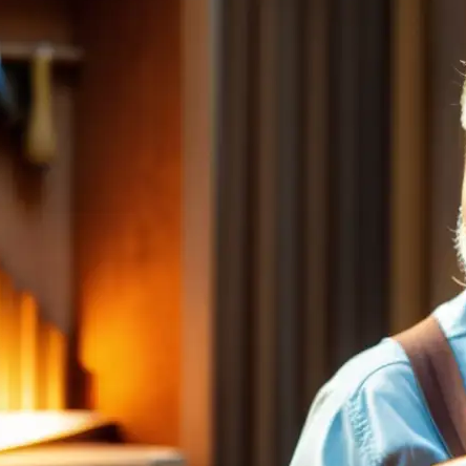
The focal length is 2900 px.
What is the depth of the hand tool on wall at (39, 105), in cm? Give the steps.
Opposite edges: (41, 44), (41, 166)
Actual span ~ 21.8 cm
Span in the image = 166 - 44 = 122 px
Distance from the camera = focal length * actual span / span in the image = 2900 * 21.8 / 122 = 518.2 cm
